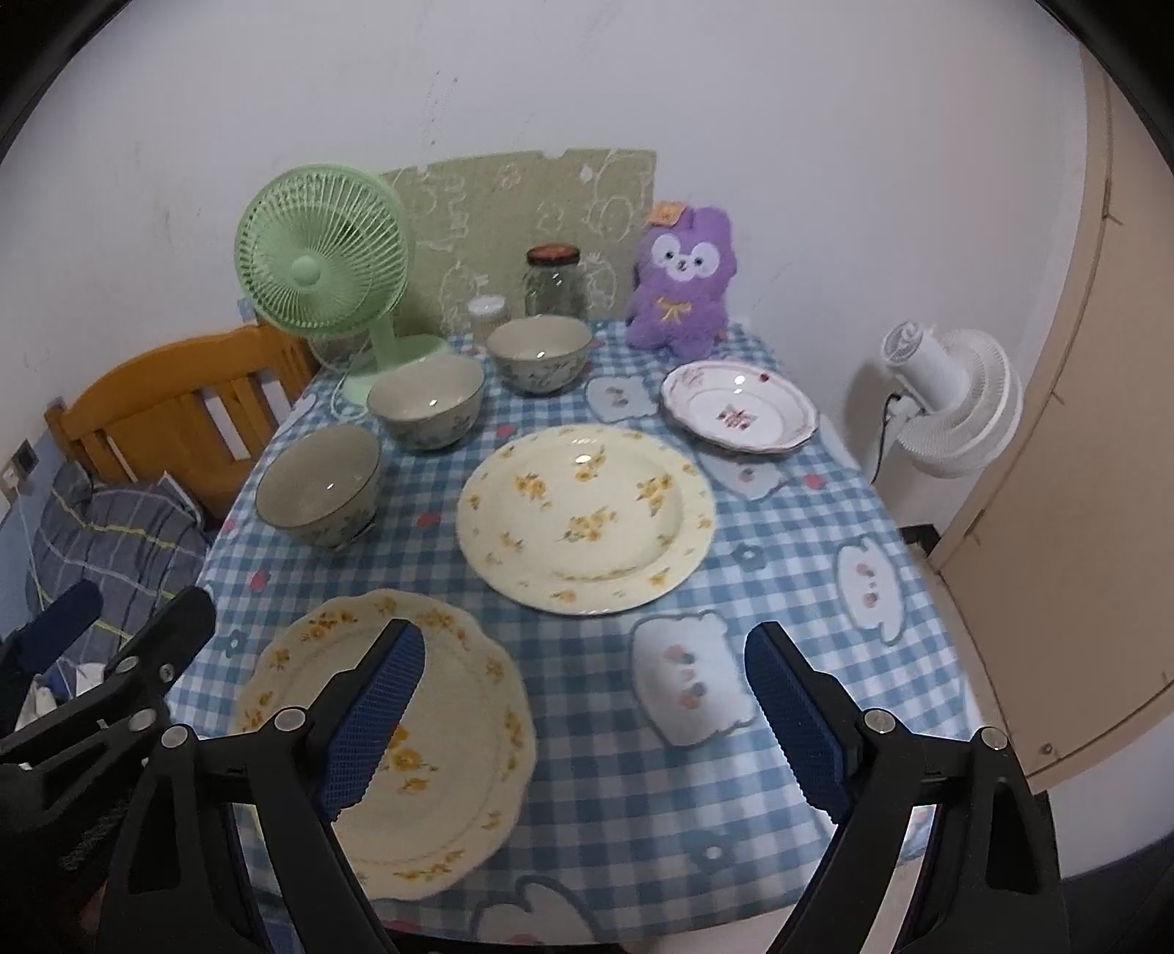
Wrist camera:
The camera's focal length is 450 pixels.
Q: Using only one horizontal arrow key, which one, left or right, walks a crosshair from the purple plush toy onto the white fan at <955, 415>?
A: right
Q: With the camera turning rightward, would whatever is at the centre of the current view leave the shot later or earlier than the white fan at <955, 415>?
A: earlier
Q: Picture a shutter sliding up over the image from the bottom. Which gets covered first: the white fan at <955, 415> or the green desk fan at <323, 240>?
A: the white fan
Q: To make 'the green desk fan at <323, 240> is ___ the camera than the purple plush toy' false, which would you put in the blank, farther from or closer to?
A: farther from
Q: With only leftward moves allowed in the camera's view, which of the purple plush toy or the green desk fan at <323, 240> should be moved to close the gap between them?
A: the purple plush toy
Q: Would the green desk fan at <323, 240> need a longer hook than the white fan at <955, 415> to pull it in to the camera?
A: no
